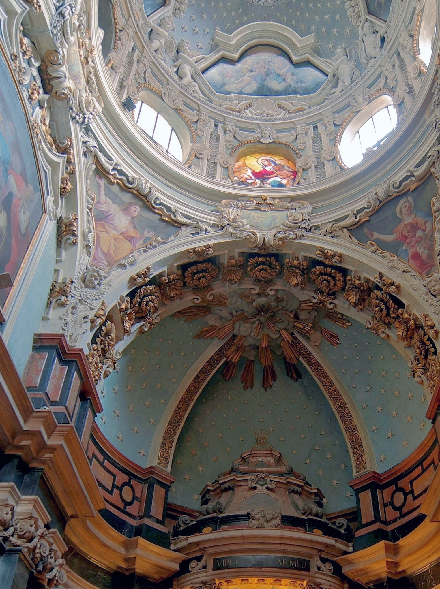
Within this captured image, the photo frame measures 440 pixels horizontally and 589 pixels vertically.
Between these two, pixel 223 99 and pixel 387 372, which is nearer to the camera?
pixel 387 372

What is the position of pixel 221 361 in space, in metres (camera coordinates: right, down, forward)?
(0.05, 1.46, 14.21)

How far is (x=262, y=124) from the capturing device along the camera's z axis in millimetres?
16059

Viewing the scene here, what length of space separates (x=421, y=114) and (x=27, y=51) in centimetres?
676

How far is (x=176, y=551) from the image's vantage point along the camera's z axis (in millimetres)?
11530

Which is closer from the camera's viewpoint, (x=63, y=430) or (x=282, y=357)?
(x=63, y=430)

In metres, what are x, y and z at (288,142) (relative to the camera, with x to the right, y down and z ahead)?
(1.60, -3.43, 15.89)

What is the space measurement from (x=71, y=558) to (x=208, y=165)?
8776mm

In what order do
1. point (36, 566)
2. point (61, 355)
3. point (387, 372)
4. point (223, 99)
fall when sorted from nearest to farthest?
point (36, 566), point (61, 355), point (387, 372), point (223, 99)

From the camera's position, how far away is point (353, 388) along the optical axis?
44.3ft

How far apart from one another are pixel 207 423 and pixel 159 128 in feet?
21.2

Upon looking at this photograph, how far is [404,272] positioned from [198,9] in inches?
363

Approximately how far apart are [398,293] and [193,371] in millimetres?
4630

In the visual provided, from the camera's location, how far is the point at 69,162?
1126cm

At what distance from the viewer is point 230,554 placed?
11224 mm

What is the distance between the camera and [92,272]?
11286 millimetres

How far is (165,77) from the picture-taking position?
15.5 meters

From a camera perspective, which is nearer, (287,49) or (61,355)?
(61,355)

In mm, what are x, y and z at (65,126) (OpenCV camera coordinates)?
(-2387, -2559, 10980)

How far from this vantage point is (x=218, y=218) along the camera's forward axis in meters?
13.1

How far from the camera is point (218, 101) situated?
644 inches

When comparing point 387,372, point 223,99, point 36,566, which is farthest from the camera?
point 223,99

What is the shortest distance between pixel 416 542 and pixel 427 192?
6.08 m
